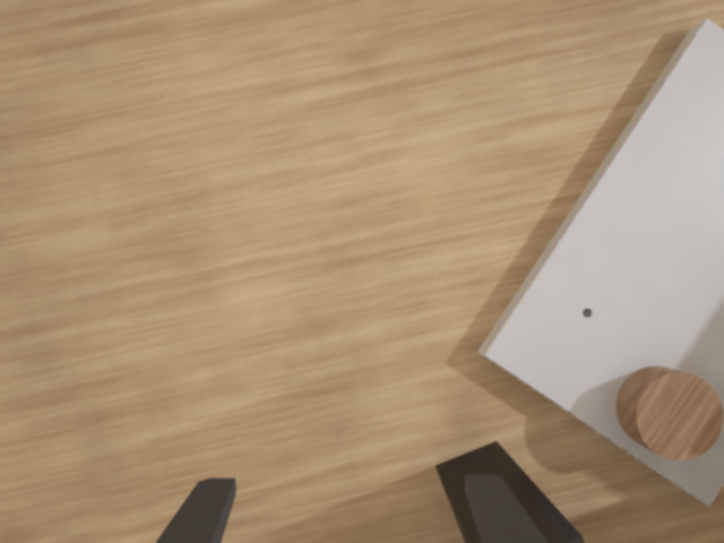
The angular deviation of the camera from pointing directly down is 2°.
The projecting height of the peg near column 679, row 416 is 1.5 cm.
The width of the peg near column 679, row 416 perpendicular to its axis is 3.5 cm.
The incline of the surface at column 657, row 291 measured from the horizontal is 0°.
